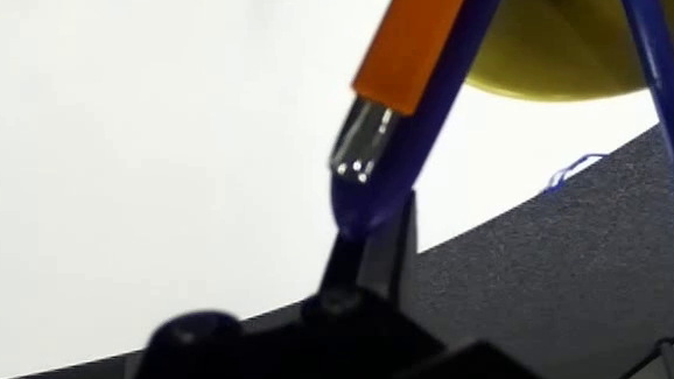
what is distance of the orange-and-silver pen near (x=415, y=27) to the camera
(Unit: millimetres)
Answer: 125 mm
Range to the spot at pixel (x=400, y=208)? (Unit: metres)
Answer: 0.136 m
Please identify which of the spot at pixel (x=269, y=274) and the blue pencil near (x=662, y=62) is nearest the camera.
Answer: The blue pencil near (x=662, y=62)
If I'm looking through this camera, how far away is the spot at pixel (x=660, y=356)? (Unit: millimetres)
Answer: 3190 mm
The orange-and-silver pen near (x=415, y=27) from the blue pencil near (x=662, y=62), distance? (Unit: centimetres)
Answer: 4.6 cm
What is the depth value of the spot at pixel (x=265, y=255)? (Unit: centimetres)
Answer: 43.9 cm
